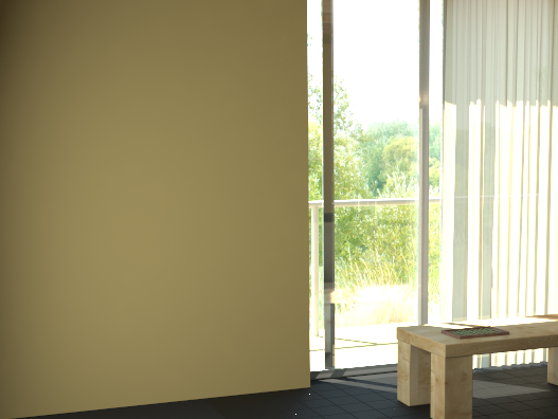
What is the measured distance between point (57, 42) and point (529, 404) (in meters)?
3.07

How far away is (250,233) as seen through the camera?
516 centimetres

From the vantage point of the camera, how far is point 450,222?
5548mm

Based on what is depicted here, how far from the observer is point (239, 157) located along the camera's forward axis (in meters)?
5.12

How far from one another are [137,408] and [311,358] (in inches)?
44.5

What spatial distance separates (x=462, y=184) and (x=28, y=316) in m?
2.59

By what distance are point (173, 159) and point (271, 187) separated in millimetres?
576

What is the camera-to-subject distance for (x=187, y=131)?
197 inches

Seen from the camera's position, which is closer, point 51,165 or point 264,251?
point 51,165

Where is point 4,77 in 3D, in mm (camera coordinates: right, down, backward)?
(-1353, -648, -4679)

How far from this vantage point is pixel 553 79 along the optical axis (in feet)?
18.8

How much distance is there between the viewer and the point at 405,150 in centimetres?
566

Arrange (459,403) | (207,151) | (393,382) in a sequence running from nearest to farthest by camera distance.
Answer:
(459,403)
(207,151)
(393,382)

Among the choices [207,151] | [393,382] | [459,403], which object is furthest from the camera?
[393,382]

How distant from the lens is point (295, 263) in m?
5.27

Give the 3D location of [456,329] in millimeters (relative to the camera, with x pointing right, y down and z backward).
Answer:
(928, 627, -4865)

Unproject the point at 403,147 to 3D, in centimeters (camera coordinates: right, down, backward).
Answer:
(75, -37, -566)

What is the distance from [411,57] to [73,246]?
2.29 m

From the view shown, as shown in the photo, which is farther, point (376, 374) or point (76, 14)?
point (376, 374)

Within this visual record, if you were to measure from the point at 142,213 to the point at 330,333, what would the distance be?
1390 millimetres

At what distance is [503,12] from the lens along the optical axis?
5600 mm

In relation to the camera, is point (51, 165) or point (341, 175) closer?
point (51, 165)

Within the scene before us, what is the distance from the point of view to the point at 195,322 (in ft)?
16.7
